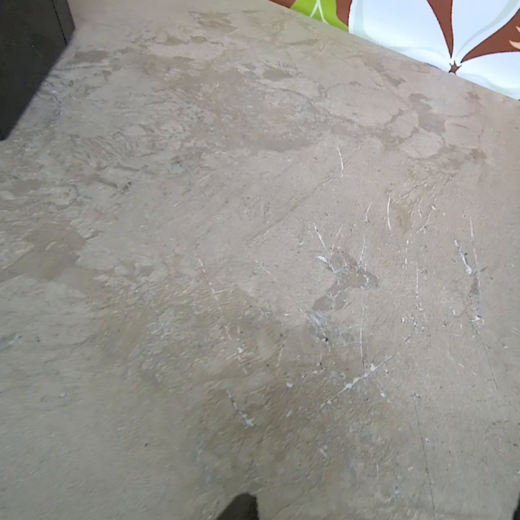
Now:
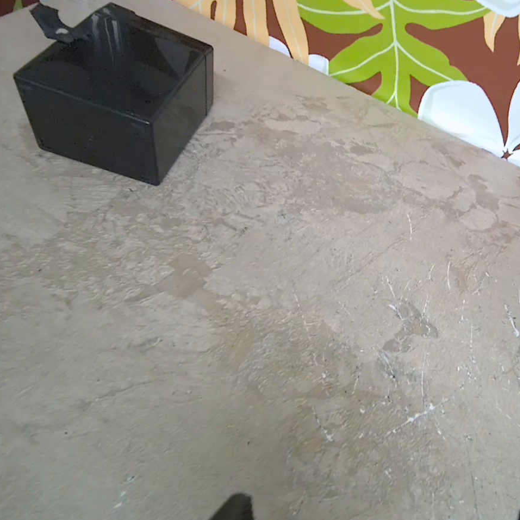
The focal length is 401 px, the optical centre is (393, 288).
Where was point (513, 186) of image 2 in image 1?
[462, 103]
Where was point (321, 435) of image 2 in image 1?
[239, 421]
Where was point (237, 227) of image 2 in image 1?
[119, 183]
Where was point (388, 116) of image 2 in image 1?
[309, 31]
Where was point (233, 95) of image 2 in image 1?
[105, 16]
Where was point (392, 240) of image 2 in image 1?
[320, 180]
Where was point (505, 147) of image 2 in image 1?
[452, 59]
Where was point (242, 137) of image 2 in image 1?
[119, 69]
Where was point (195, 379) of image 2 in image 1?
[71, 377]
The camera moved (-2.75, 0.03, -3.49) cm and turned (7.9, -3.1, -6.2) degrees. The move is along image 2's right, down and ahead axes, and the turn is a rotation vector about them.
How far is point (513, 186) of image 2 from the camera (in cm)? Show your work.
Match in image 1: (462, 103)
Lens distortion: small, but non-square pixels can throw off triangulation
Depth by eye ≈ 41.8 cm
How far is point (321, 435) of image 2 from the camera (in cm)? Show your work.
Match in image 1: (239, 421)
Lens distortion: small, but non-square pixels can throw off triangulation
Depth by eye ≈ 20.4 cm
